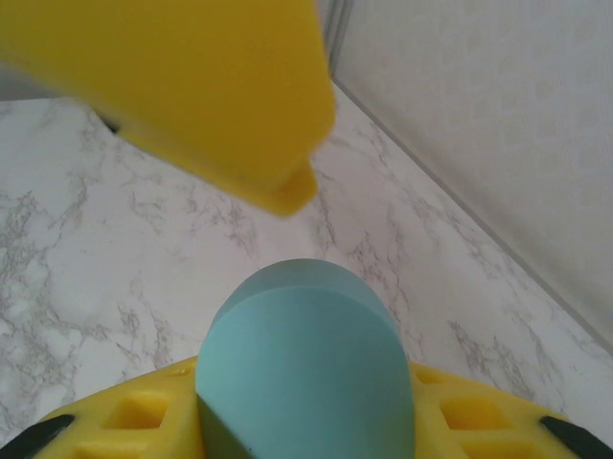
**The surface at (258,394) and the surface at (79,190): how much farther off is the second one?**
0.391 meters farther.

